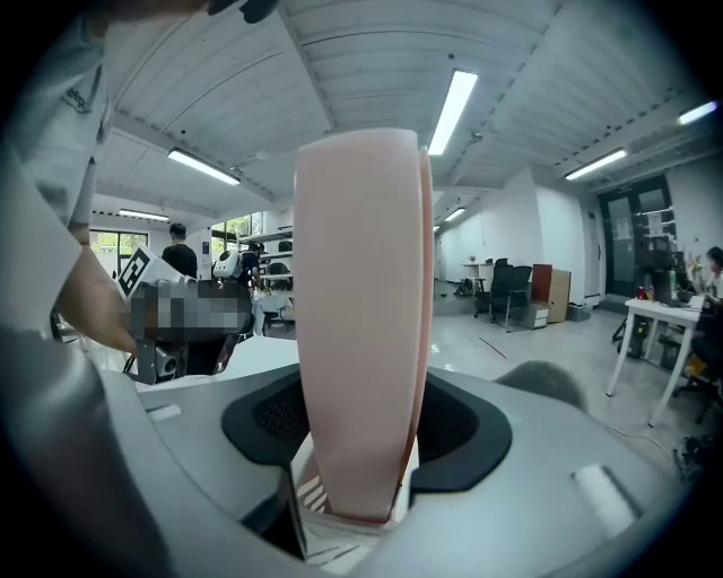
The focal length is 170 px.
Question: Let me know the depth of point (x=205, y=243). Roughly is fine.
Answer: Around 487 cm.

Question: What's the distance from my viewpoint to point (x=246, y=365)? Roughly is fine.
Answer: Around 45 cm.

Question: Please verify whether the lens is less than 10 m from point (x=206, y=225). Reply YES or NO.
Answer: YES.

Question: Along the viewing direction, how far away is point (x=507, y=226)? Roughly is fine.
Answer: Around 290 cm.

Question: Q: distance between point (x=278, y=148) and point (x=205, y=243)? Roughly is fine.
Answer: Around 530 cm.

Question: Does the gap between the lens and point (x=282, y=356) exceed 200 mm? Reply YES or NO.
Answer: YES.

